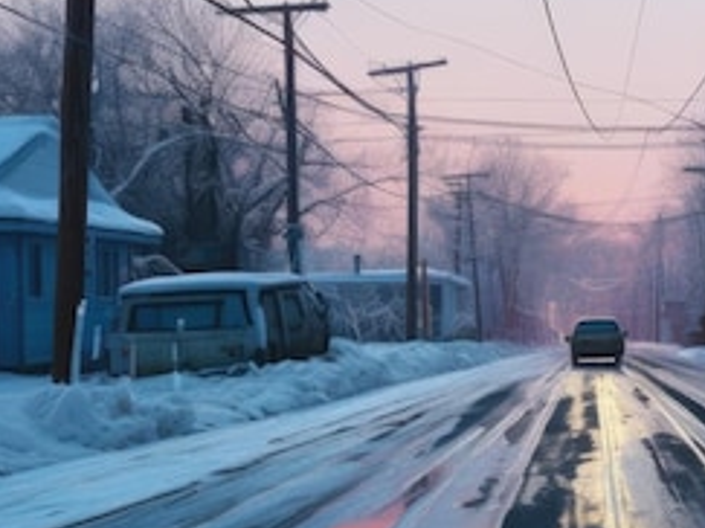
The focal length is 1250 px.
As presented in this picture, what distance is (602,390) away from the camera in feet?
80.2

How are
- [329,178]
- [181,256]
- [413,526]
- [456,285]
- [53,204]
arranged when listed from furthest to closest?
[456,285], [329,178], [181,256], [53,204], [413,526]

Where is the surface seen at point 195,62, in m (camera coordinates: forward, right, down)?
(55.18, -6.33, -8.33)

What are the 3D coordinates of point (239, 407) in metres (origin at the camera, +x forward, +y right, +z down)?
(19.65, -1.70, 2.22)

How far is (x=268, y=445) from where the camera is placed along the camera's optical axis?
15.0 meters

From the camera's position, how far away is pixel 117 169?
182 feet

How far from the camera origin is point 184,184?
54153 millimetres

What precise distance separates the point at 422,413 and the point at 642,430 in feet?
15.8

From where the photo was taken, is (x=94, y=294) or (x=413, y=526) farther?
(x=94, y=294)

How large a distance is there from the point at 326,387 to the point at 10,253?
7.86 m

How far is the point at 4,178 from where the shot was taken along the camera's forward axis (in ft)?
98.9

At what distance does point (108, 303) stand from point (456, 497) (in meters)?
22.9

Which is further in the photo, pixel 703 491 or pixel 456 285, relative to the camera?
pixel 456 285

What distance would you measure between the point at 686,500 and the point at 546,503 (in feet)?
3.61

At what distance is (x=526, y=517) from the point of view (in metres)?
8.88

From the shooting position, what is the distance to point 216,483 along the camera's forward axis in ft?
38.1

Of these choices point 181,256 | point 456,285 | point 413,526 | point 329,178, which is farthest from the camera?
point 456,285

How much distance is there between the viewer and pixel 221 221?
53939 millimetres

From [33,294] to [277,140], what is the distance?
30.5 m

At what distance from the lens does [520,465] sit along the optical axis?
12008mm

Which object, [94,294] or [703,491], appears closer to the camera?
[703,491]

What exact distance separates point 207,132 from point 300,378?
2739cm

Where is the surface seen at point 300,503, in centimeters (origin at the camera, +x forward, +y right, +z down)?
(1004, -41, 191)
